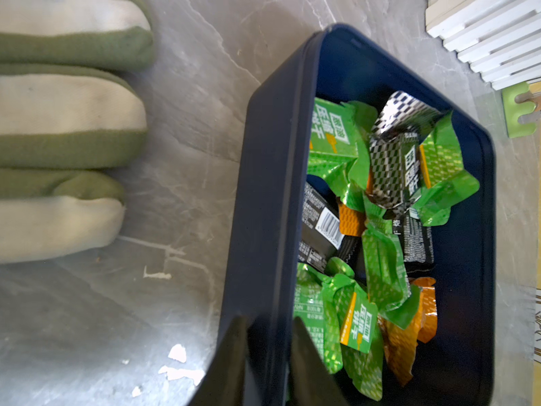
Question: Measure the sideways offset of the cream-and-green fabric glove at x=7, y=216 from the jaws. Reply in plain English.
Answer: Maybe 9.0 centimetres left.

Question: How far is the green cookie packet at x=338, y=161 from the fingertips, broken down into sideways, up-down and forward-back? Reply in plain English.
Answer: Head 4.4 centimetres right, 4.6 centimetres up and 6.7 centimetres forward.

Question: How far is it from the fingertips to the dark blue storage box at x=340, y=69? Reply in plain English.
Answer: That's about 12.7 centimetres.

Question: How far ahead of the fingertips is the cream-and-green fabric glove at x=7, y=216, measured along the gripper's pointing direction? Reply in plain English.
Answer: 0.7 centimetres.

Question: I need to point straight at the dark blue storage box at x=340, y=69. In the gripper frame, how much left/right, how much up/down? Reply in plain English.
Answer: In the end effector's frame, pointing the fingers straight at the dark blue storage box at x=340, y=69 calls for a shift of 4.2 centimetres right and 9.1 centimetres up.

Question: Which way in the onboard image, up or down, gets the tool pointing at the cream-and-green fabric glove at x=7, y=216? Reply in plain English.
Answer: Head up to aim at the cream-and-green fabric glove at x=7, y=216.

